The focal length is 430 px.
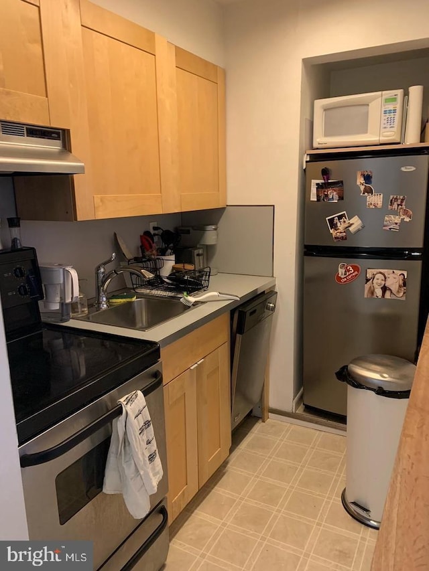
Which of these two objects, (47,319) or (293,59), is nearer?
(47,319)

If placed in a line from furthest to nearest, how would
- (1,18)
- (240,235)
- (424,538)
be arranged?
(240,235), (1,18), (424,538)

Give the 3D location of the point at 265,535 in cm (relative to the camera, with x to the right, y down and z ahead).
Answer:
(22, 108, 186)

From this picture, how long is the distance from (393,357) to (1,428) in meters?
1.76

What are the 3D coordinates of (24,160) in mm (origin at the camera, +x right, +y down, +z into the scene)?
(-570, -376, 1290)

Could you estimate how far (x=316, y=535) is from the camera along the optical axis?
186cm

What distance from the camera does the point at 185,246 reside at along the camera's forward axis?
270 centimetres

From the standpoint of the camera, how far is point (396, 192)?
222 centimetres

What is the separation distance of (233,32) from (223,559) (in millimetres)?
2702

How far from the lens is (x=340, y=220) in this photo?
2369 millimetres

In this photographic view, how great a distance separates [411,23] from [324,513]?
2.38 meters

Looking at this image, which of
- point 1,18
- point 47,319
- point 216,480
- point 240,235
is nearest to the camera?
point 1,18

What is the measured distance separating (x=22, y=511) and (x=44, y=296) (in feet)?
2.86

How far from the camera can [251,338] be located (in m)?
2.32

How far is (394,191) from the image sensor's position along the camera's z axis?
2225 mm

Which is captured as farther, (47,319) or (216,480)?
(216,480)

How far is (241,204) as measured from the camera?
268 centimetres

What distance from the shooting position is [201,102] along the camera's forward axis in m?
2.34

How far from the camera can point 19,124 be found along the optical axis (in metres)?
1.36

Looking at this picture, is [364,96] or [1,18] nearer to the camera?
[1,18]

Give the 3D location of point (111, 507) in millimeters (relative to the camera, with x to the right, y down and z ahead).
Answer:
(-324, 699, 1355)

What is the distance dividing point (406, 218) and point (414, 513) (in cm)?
195

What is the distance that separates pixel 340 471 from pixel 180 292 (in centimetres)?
126
